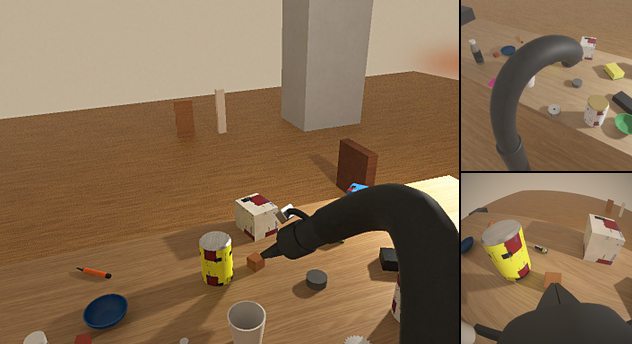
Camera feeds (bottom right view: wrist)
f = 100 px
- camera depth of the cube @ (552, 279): 16.5 centimetres
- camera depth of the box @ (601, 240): 17.1 centimetres
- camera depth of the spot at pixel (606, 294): 16.5 centimetres
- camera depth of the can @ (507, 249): 13.3 centimetres
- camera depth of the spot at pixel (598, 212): 196.6 centimetres
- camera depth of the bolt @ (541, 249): 24.6 centimetres
